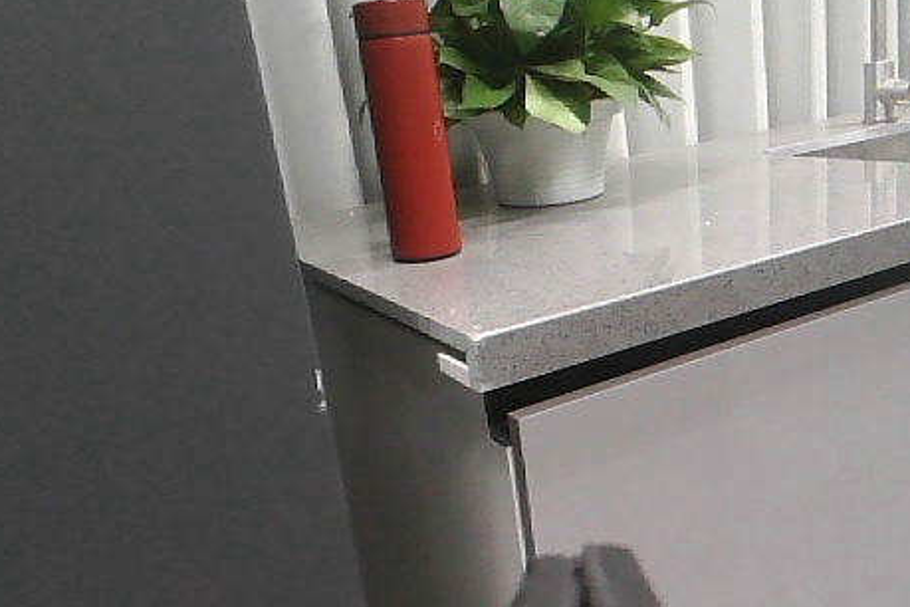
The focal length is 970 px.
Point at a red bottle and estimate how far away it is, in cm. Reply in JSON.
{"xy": [407, 131], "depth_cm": 84.9}
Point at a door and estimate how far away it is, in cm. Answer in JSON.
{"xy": [121, 391], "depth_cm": 52.9}
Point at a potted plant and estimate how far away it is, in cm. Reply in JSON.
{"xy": [538, 32], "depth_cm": 94.3}
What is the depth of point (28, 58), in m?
0.474
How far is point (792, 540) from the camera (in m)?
0.880
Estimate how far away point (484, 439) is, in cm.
71.6
